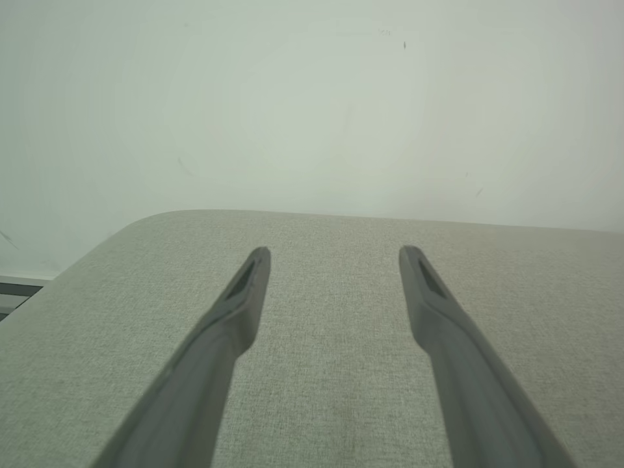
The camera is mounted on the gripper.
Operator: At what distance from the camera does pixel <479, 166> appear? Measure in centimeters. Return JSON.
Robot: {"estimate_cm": 59.1}
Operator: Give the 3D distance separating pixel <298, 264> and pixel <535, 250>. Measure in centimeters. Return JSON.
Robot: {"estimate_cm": 30.3}
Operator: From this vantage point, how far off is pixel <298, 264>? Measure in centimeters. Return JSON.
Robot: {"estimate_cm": 34.4}
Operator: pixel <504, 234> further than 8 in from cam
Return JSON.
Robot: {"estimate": true}
